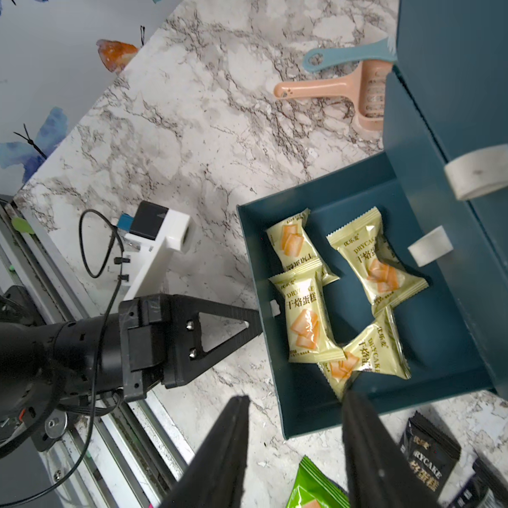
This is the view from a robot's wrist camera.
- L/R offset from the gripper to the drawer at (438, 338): 132 millimetres to the right
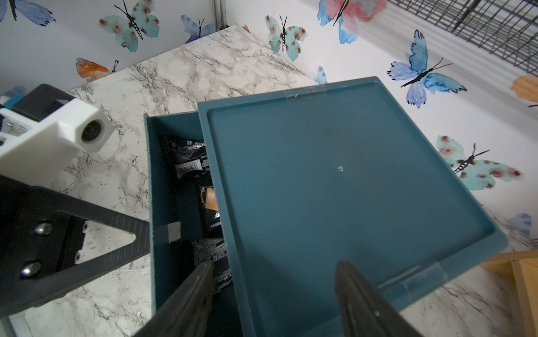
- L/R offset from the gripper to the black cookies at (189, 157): 88 millimetres to the left
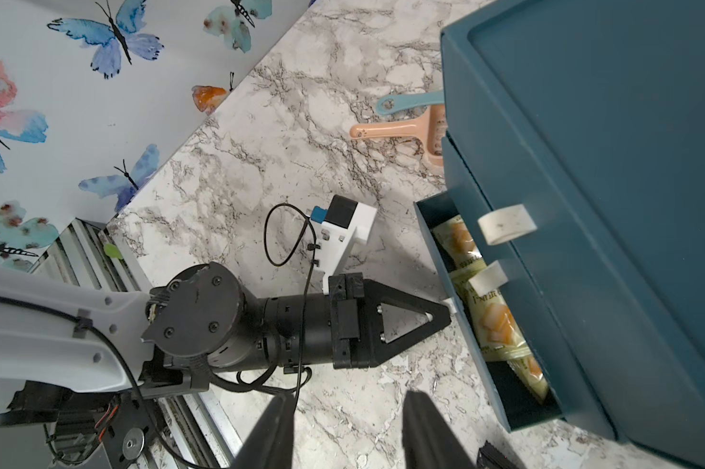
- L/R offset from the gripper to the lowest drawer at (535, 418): 139 millimetres to the right
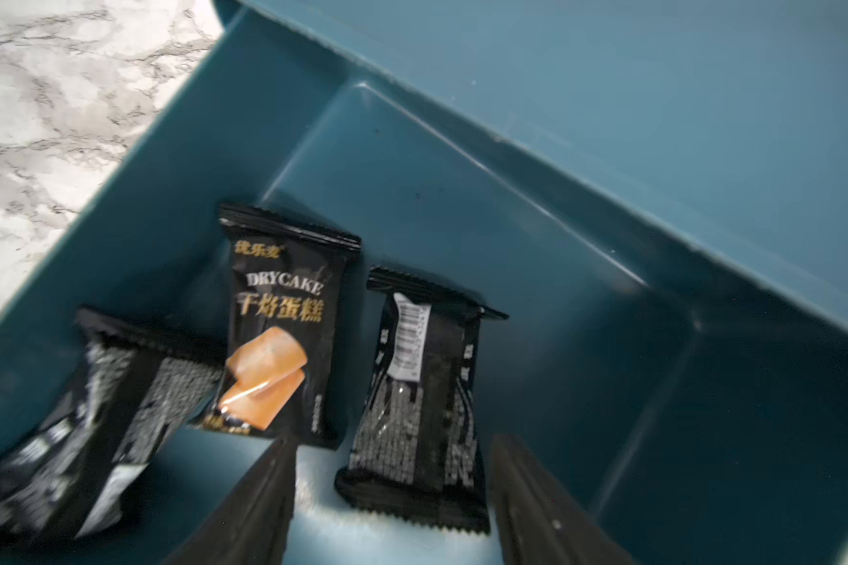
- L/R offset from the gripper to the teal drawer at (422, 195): 15 millimetres to the right
